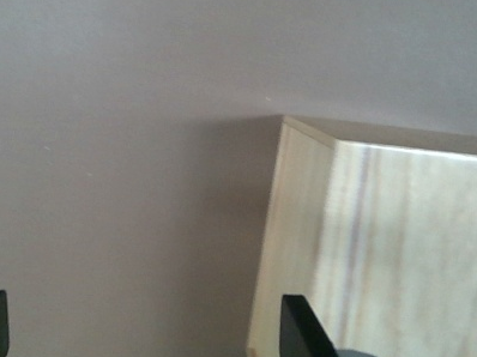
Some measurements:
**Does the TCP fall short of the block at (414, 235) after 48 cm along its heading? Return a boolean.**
False

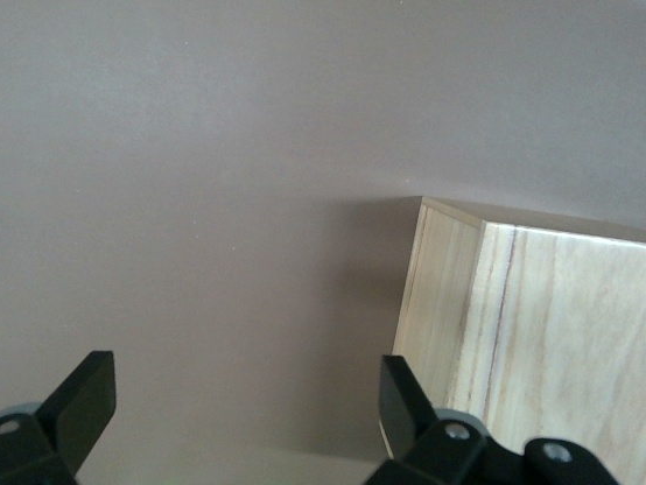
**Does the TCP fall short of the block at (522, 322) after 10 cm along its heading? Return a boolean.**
True

